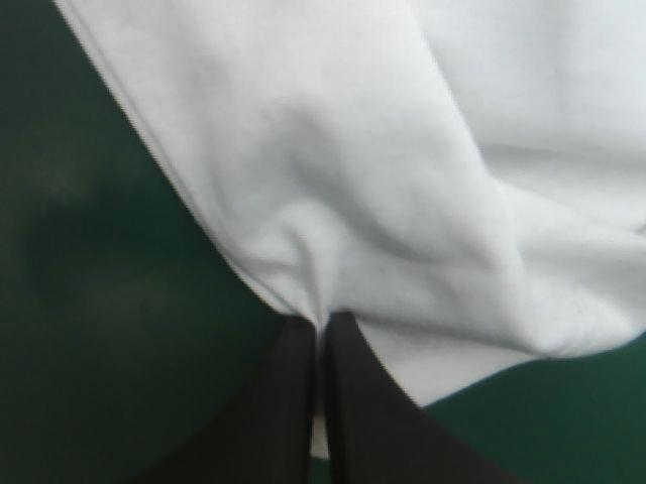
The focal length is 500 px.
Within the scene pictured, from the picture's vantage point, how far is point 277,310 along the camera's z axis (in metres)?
0.11

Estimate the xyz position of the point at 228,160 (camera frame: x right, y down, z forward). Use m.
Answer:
(-0.017, -0.011, 0.096)

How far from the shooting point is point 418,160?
0.320 feet

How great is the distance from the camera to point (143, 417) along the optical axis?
119mm

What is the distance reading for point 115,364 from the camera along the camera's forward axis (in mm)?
113

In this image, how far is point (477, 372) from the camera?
0.12 meters

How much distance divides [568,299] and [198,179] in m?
0.09

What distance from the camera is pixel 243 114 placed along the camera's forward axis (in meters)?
0.09

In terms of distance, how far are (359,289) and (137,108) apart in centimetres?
5.8

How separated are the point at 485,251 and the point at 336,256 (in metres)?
0.03

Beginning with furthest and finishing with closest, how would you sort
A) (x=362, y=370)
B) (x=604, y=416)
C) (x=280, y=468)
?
(x=604, y=416)
(x=362, y=370)
(x=280, y=468)

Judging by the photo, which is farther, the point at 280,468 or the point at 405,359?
the point at 405,359

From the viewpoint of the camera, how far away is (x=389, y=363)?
0.392ft

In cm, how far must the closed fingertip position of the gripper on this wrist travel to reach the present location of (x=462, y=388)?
3.7

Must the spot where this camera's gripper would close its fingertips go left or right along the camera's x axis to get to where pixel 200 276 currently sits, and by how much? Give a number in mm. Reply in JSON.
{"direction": "left", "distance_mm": 27}

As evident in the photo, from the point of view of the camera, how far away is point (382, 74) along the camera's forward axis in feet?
0.30

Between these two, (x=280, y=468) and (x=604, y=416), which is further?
(x=604, y=416)

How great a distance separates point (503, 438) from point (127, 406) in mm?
97

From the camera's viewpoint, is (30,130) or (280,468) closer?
(280,468)

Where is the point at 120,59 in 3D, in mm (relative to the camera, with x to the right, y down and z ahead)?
(-35, -28, 89)

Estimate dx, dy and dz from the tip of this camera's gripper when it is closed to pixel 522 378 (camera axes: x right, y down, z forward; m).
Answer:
(0.050, 0.010, 0.009)

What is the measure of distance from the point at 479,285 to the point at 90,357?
86mm

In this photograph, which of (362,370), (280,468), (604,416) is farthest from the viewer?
(604,416)

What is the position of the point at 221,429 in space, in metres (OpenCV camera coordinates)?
(-0.014, 0.030, 0.071)

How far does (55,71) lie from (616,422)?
161 millimetres

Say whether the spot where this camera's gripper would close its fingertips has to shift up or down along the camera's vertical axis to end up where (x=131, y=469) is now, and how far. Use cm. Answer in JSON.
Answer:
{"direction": "down", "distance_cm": 3.1}

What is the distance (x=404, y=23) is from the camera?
91 mm
